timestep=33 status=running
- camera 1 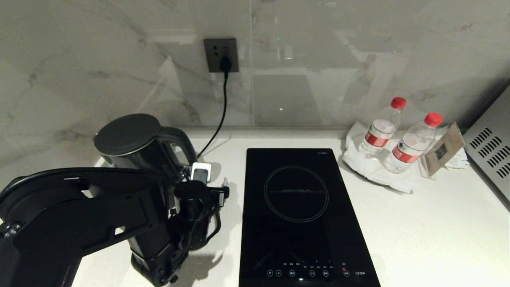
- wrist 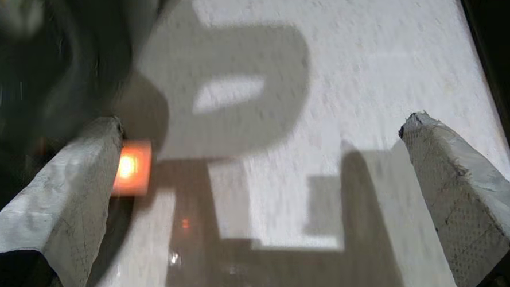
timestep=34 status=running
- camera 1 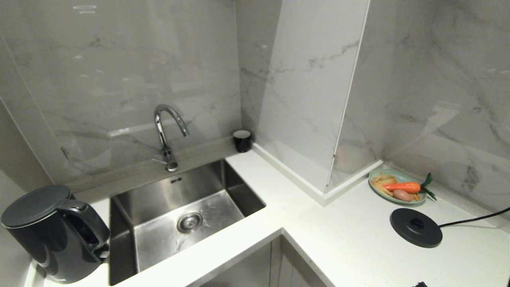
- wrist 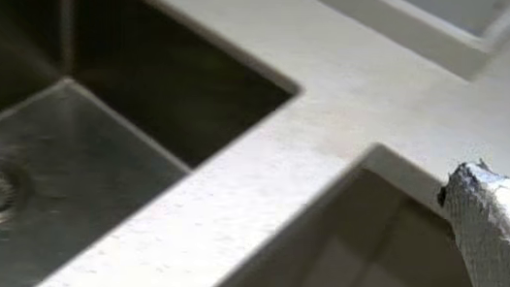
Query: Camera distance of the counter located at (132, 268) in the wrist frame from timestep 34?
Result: 507 mm
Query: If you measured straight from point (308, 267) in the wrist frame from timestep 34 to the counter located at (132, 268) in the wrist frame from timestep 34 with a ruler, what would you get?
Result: 388 mm
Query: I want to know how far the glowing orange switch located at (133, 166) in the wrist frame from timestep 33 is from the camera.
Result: 143 mm
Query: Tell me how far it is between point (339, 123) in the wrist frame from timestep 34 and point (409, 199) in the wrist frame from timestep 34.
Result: 115 mm
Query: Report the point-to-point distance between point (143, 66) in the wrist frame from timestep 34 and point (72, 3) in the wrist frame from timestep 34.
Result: 141 mm
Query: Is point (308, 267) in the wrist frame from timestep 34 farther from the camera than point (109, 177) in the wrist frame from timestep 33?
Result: yes
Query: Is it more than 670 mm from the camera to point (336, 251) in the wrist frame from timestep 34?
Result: yes
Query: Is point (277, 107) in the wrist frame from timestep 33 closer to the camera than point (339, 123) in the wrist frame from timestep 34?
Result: yes
